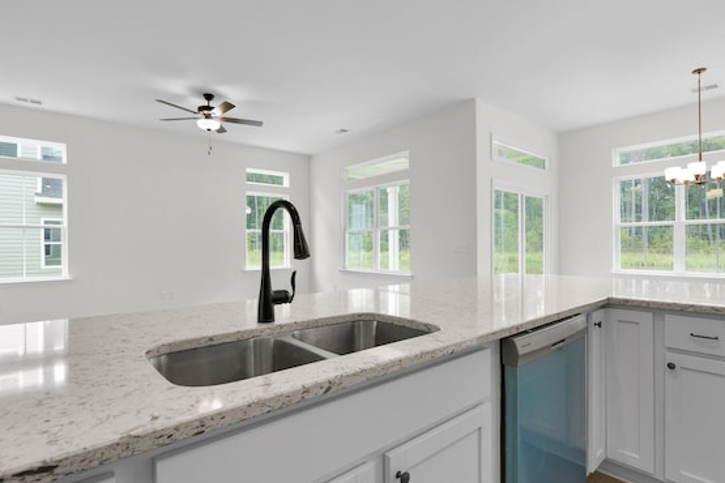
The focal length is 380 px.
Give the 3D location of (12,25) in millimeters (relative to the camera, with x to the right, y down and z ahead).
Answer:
(-2768, -1714, 3195)

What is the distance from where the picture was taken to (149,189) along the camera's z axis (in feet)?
19.5

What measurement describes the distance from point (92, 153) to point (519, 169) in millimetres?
5981

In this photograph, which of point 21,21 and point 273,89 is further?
point 273,89

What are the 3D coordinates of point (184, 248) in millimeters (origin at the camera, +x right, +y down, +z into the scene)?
(-2826, 118, 6264)

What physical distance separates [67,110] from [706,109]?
8.11 m

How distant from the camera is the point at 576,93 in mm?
4454

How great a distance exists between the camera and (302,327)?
132cm

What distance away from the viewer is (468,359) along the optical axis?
3.57 ft

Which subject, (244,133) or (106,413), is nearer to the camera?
(106,413)

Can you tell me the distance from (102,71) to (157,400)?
175 inches

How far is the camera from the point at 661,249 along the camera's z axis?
5067 millimetres

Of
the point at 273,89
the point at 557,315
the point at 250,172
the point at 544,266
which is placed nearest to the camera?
the point at 557,315

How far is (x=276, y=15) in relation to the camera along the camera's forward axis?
120 inches

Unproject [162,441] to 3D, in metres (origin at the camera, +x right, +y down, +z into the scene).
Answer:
(-0.29, 0.29, 0.57)

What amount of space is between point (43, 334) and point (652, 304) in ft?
7.53

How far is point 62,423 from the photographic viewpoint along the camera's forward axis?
0.59m

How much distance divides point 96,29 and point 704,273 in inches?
277

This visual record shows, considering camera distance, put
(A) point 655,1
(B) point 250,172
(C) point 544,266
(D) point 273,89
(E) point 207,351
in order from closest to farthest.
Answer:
1. (E) point 207,351
2. (A) point 655,1
3. (D) point 273,89
4. (C) point 544,266
5. (B) point 250,172

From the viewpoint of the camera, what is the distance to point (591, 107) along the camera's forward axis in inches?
193

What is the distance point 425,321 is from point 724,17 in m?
3.74

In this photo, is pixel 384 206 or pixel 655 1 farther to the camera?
pixel 384 206

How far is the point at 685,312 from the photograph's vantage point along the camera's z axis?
1598mm
